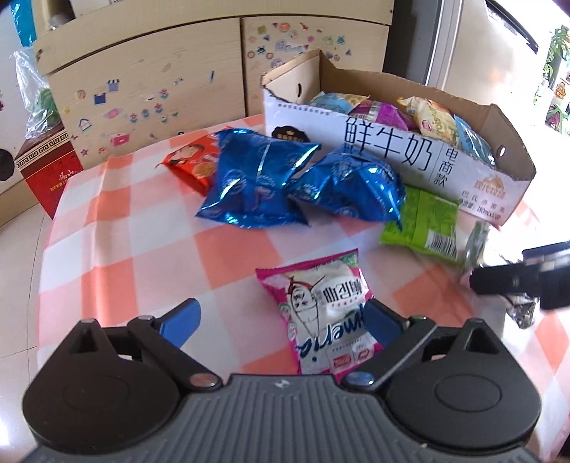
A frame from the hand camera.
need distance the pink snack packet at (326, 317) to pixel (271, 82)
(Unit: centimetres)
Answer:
22.3 centimetres
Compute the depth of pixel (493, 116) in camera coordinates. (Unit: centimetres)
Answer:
25.1 centimetres
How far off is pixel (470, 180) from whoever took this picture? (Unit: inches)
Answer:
7.6 inches
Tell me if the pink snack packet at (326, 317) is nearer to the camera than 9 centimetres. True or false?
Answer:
false
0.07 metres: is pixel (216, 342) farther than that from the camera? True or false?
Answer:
true
